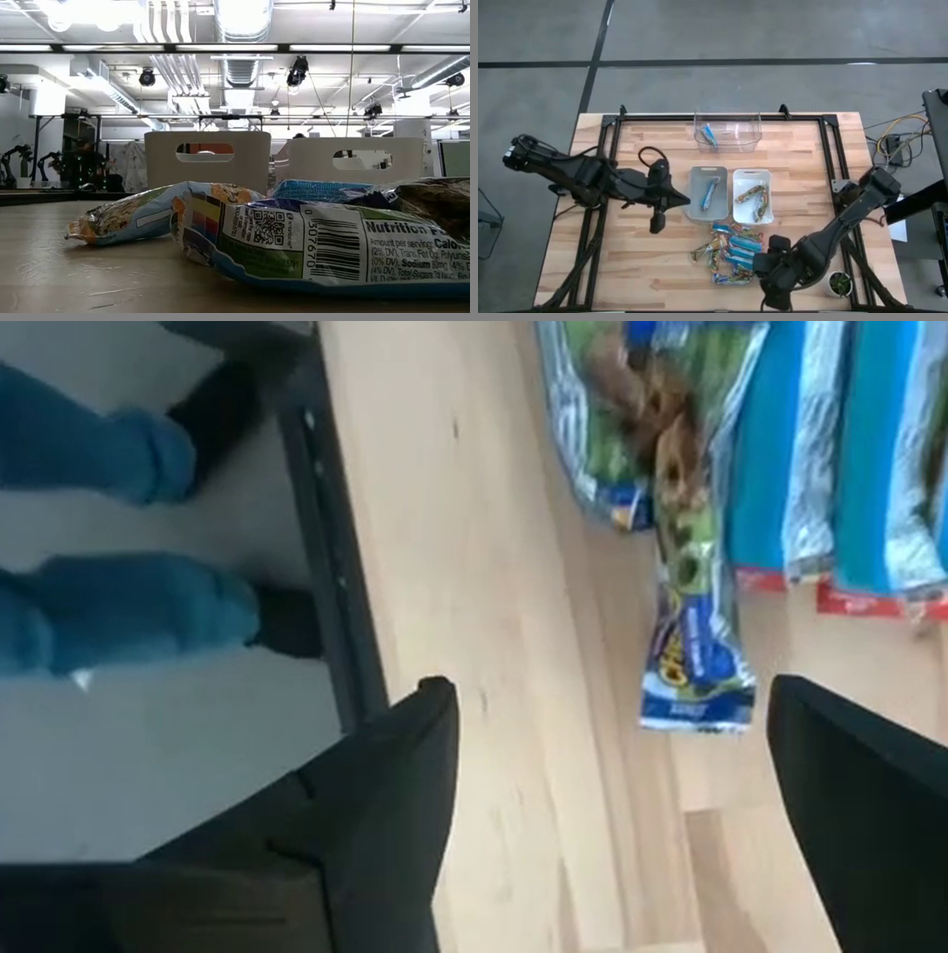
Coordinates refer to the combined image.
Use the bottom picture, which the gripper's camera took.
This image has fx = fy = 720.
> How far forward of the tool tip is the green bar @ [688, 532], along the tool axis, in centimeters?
about 9.8 centimeters
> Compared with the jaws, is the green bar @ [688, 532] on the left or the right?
right
